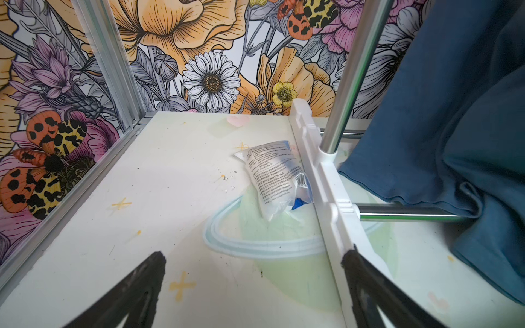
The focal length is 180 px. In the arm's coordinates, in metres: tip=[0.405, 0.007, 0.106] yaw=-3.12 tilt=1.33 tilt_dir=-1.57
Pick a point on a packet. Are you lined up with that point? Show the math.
Packet: at (272, 176)
Where the gripper would land if lowered vertically: (251, 314)
Error right in the picture ≈ 0.026 m
Error up in the picture ≈ 0.131 m
Picture right, in the arm's axes = (cos(yaw), sin(yaw)) = (cos(-3.12), sin(-3.12)) = (-1.000, -0.022)
Picture up, in the arm's axes = (-sin(yaw), cos(yaw)) = (0.022, -1.000)
Move = error right × picture right + error up × picture up = 0.026 × (-1.000, -0.022) + 0.131 × (0.022, -1.000) = (-0.023, -0.132) m
Goal = tip + move = (0.405, 0.007) + (-0.023, -0.132) = (0.382, -0.125) m
Length of the move = √((-0.023)² + (-0.132)²) = 0.134 m
Lined up (within 0.02 m)? 0.134 ≥ 0.02, so no
